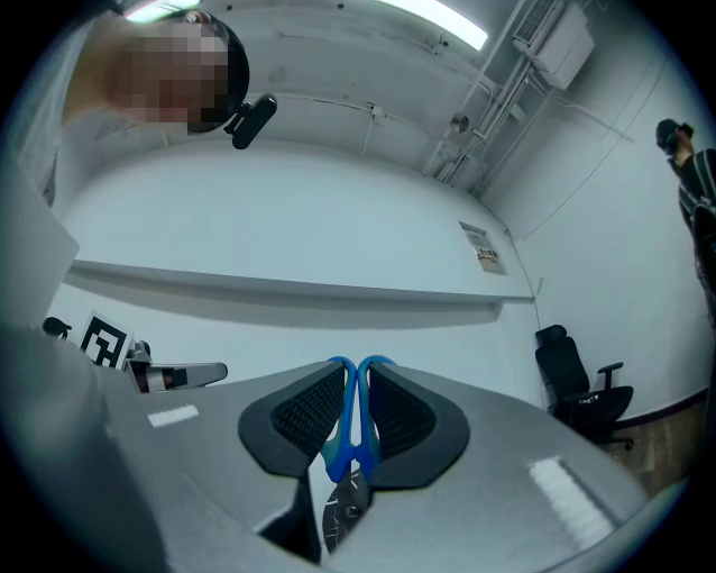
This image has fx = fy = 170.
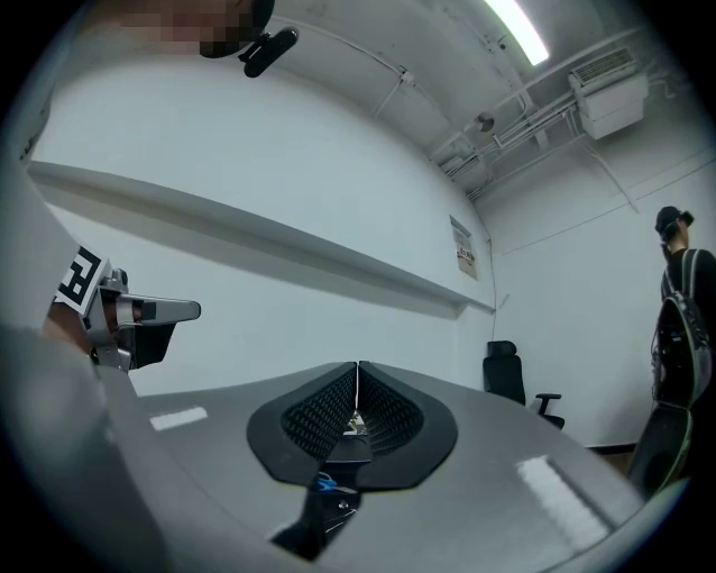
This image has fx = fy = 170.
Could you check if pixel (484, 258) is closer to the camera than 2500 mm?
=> yes
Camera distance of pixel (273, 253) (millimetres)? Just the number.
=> 682
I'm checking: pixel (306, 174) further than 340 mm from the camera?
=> yes
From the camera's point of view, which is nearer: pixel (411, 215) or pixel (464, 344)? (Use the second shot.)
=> pixel (411, 215)
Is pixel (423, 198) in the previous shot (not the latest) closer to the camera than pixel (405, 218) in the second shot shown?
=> no
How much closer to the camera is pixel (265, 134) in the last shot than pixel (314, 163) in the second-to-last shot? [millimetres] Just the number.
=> 608
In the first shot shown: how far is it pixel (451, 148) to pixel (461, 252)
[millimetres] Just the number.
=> 1322
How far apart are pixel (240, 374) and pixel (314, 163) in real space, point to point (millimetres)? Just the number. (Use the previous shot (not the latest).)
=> 1515
